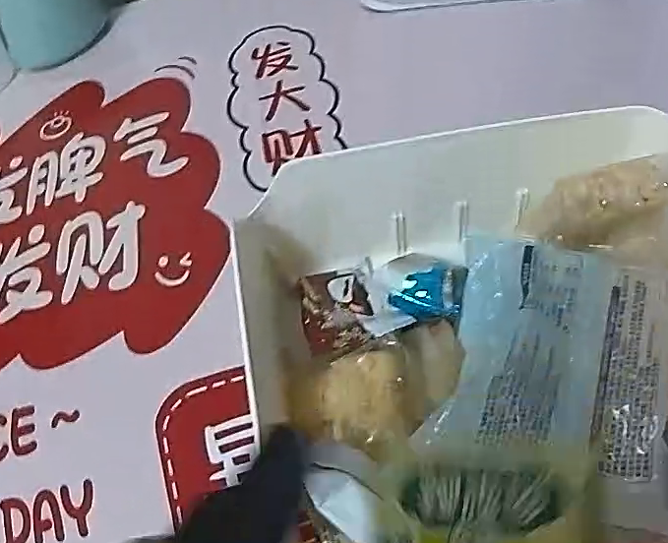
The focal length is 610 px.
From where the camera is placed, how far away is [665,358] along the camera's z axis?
22.3cm

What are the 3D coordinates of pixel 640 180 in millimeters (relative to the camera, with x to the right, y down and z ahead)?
(165, -51, 296)

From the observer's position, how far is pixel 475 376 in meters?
0.244

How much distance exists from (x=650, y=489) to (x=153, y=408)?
261 mm

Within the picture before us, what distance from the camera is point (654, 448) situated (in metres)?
0.200

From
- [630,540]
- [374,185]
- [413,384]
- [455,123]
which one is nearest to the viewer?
[630,540]

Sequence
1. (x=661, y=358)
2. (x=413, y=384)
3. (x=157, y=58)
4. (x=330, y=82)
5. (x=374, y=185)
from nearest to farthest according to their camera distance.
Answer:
1. (x=661, y=358)
2. (x=413, y=384)
3. (x=374, y=185)
4. (x=330, y=82)
5. (x=157, y=58)

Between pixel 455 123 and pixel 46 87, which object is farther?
pixel 46 87

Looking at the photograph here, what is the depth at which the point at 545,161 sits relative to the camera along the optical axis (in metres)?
0.321

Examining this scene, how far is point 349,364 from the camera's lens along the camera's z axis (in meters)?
0.285

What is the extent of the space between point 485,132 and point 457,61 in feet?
0.656

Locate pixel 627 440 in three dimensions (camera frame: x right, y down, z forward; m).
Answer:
(0.111, 0.067, 0.208)

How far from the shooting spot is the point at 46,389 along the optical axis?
13.73 inches

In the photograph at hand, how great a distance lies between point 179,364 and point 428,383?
14.9 cm

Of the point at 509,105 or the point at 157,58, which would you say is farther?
the point at 157,58

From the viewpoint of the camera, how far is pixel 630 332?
242mm

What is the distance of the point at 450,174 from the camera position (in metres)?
0.320

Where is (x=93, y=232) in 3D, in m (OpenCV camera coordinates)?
(-0.176, -0.027, 0.414)

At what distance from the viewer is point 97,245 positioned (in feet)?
1.335

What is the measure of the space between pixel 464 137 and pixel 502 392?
137 mm

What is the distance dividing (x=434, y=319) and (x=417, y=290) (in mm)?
18

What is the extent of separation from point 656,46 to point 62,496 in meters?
0.576
